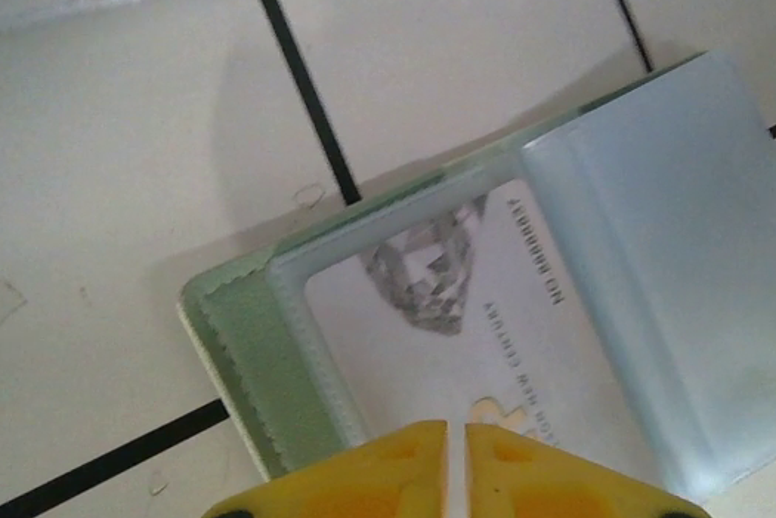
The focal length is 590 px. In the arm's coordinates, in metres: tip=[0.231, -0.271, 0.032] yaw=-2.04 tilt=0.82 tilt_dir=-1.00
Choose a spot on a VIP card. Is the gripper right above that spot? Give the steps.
VIP card: at (450, 324)
Where the gripper would land: (394, 435)
Gap right in the picture ≈ 0.007 m
Gap up in the picture ≈ 0.021 m
Picture right, in the arm's axes = (cos(yaw), sin(yaw)) = (cos(-2.04), sin(-2.04)) = (-0.452, -0.892)
Picture up, in the arm's axes = (-sin(yaw), cos(yaw)) = (0.892, -0.452)
Move = gap right × picture right + gap up × picture up = 0.007 × (-0.452, -0.892) + 0.021 × (0.892, -0.452) = (0.016, -0.016) m
New position = tip + move = (0.231, -0.271) + (0.016, -0.016) = (0.247, -0.287) m
Length of the move = √(0.016² + (-0.016)²) = 0.023 m
Lined up (within 0.02 m)? 0.023 ≥ 0.02, so no
